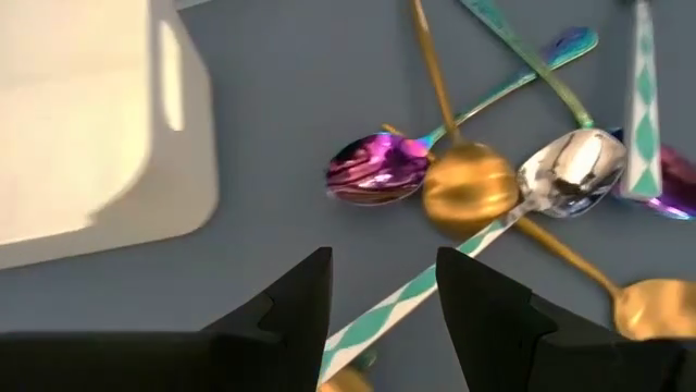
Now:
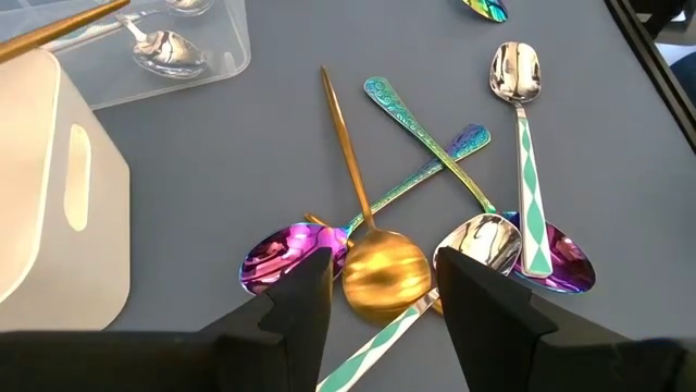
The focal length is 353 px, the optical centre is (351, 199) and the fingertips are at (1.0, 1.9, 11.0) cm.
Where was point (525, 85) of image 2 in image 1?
out of view
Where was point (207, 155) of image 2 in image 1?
[283, 60]
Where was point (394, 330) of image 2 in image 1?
[476, 244]
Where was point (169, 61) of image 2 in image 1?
out of view
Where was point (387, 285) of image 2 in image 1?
[469, 201]
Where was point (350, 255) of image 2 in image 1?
[432, 167]
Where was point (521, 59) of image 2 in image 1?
out of view
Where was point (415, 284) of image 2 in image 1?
[500, 201]
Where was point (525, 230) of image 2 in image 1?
[632, 148]
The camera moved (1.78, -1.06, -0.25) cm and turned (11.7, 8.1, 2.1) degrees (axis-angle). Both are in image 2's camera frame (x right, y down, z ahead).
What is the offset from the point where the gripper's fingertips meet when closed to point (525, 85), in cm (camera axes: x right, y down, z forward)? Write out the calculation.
In image 1: out of view, so can't triangulate
Depth by eye: about 27.8 cm
Right of the camera: about 13.9 cm
Down from the camera: about -9.1 cm
From the fingertips = (right, down, depth) - fingertips = (13.9, -9.1, 27.8) - (1.0, 1.9, 11.0) = (12.9, -11.0, 16.8) cm
Between the fingers? no
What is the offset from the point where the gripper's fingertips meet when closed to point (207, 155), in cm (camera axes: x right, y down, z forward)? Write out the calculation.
In image 1: (283, 60)
Lens distortion: small
Without the rotation = (283, 60) rotated by (-11.7, -8.1, -2.1) degrees = (231, 138)
Shift in x = 231 - 207 = 24 px
Pixels from centre = 231 - 351 = -120 px
Depth = (focal length * move right - pixels from centre * move ahead) / shift = (353 * 1.78 - (-120) * (-0.25)) / 24 = (628.34 - 30) / 24 = 598.34 / 24 = 24.9 cm
Right of the camera = (x - centre x) * depth / focal length = (207 - 351) * 24.9 / 353 = -10.2 cm
Down from the camera = (y - centre y) * depth / focal length = (155 - 199) * 24.9 / 353 = -3.1 cm
From the fingertips = (right, down, depth) - fingertips = (-10.2, -3.1, 24.9) - (1.0, 1.9, 11.0) = (-11.2, -5.0, 13.9) cm
Between the fingers? no
